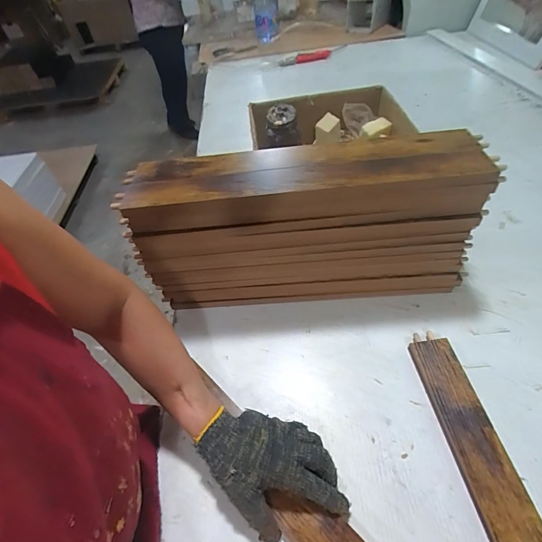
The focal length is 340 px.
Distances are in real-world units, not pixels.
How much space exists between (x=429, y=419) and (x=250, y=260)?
1.026ft

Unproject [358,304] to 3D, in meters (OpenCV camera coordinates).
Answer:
(0.141, 0.054, 0.539)

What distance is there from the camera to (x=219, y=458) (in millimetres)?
355

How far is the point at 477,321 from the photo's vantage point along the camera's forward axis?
502mm

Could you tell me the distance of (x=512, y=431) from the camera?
1.337ft

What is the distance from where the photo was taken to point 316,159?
17.68 inches

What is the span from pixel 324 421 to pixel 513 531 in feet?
0.69

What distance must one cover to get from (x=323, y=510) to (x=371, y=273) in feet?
1.01

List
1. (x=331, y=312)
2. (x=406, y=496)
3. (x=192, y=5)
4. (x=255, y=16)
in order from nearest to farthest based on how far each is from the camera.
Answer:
(x=406, y=496) < (x=331, y=312) < (x=255, y=16) < (x=192, y=5)

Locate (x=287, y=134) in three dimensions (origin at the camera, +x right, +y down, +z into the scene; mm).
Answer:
(33, -263, 646)

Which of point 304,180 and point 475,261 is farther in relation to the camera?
point 475,261

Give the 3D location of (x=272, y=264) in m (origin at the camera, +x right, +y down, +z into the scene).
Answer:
(0.003, -0.010, 0.496)

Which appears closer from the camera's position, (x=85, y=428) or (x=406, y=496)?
(x=85, y=428)

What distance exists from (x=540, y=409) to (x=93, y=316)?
1.758ft

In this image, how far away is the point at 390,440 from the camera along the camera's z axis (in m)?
0.41

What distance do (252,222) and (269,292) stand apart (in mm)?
141

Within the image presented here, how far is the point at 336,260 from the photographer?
19.28 inches

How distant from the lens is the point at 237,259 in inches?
19.22

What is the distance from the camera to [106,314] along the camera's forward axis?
0.34 meters

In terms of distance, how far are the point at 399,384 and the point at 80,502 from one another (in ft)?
1.28

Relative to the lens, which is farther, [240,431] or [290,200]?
[290,200]

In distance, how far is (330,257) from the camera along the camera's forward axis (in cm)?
48.6

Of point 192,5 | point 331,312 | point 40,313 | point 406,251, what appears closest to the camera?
point 40,313
